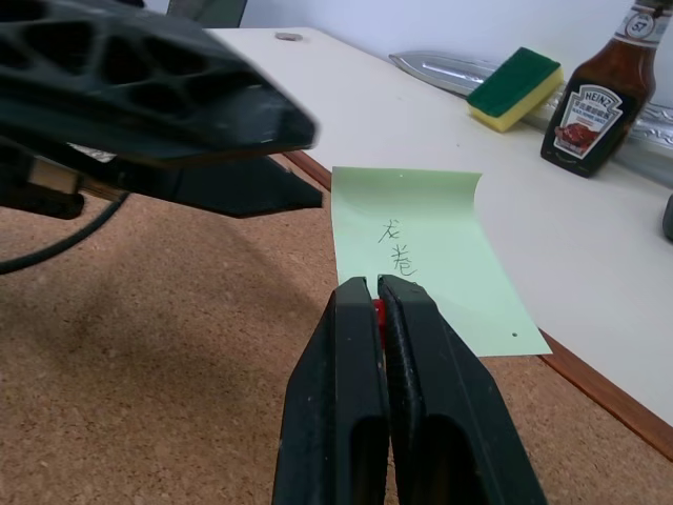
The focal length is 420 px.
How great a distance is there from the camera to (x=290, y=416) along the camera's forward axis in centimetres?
6.3

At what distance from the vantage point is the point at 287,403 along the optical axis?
0.065 metres

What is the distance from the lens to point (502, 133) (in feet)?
1.750

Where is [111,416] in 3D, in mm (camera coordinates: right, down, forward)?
(-87, 65, 163)

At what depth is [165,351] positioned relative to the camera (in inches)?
7.46

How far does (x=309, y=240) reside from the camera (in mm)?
274

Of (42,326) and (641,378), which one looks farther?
(641,378)

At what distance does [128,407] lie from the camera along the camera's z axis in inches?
6.56

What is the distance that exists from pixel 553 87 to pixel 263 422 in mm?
546

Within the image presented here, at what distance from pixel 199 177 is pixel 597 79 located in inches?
17.95

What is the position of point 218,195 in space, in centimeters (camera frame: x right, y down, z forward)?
(-3.9, -2.0, 14.3)

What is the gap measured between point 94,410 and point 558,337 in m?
0.251

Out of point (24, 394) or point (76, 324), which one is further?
point (76, 324)

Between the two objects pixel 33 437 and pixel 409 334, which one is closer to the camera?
pixel 409 334

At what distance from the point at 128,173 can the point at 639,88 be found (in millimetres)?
481

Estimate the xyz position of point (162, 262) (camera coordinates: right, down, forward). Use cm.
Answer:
(-9.7, 0.5, 23.6)

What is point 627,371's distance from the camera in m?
0.238

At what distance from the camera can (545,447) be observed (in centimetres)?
18.1

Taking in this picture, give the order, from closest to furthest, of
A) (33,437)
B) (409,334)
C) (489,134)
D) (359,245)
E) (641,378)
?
(409,334), (359,245), (33,437), (641,378), (489,134)

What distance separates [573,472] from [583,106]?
40.4 centimetres

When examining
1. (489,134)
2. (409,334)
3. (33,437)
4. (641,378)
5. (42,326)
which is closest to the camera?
(409,334)

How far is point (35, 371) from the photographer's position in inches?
6.79

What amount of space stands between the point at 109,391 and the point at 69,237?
114 mm
